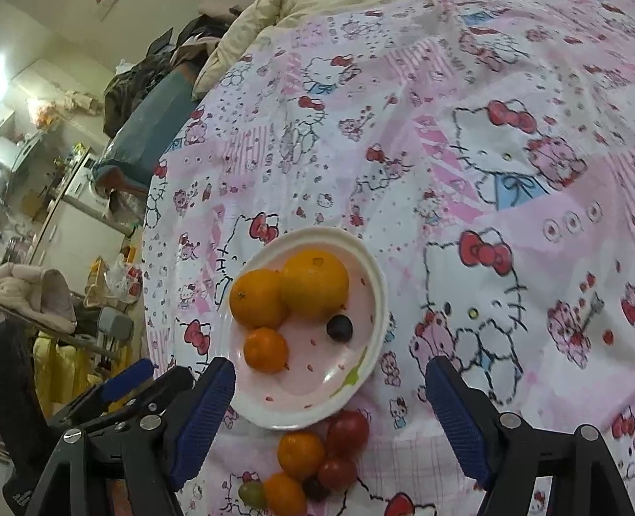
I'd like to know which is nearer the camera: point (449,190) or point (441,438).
Point (441,438)
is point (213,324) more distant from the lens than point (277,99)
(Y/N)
N
